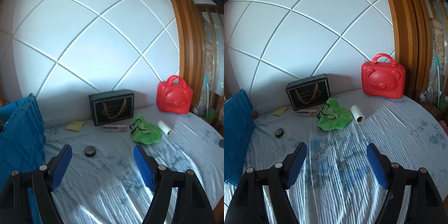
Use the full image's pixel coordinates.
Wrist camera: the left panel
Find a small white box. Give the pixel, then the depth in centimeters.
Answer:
[115,128], 62.8 centimeters

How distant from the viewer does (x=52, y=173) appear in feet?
0.199

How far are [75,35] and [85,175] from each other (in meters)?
0.758

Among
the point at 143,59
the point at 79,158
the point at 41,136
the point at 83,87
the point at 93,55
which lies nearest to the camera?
the point at 41,136

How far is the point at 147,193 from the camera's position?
289 mm

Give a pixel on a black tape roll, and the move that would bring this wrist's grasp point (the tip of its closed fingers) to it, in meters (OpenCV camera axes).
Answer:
(90, 151), offset (-0.092, 0.146, 0.349)

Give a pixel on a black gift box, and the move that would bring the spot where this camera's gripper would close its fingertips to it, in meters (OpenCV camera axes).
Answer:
[111, 109], offset (0.009, -0.059, 0.531)

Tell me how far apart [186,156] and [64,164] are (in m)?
0.567

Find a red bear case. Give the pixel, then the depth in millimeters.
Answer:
(174, 100), 699 millimeters

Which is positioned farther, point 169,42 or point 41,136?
point 169,42

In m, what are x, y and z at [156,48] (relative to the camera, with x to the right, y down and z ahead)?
(0.377, -0.531, 0.716)

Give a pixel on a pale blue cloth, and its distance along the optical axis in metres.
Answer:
[182,155], 0.422 metres

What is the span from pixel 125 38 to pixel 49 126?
84.0 centimetres

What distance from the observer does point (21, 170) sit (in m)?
0.160

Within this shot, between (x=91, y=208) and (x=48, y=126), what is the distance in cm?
64.2

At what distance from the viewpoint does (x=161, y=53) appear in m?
0.751

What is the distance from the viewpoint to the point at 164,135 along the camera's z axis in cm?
56.8

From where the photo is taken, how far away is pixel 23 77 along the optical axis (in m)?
0.475

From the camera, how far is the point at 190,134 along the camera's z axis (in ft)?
1.790

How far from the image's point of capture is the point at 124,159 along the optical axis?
449mm

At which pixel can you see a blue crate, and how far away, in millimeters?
[12, 134], 177 millimeters

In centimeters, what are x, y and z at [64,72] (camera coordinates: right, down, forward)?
(-29.1, -25.1, 58.1)

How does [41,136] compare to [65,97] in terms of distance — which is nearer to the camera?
[41,136]
